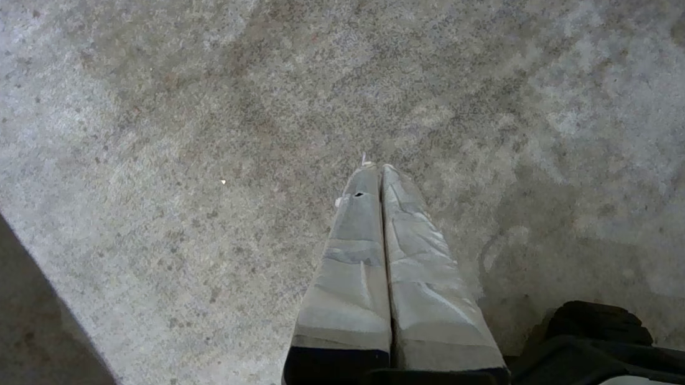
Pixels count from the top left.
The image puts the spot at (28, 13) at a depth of 516 mm.
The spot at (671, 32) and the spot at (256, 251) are 624 mm apart.
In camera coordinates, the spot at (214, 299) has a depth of 541 mm.
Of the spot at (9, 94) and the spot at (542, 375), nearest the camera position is the spot at (542, 375).
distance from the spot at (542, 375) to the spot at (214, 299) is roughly 398 mm
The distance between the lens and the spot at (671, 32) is 536 mm.
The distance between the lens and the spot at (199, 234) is 535 mm.
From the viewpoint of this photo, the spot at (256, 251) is 539 mm away.
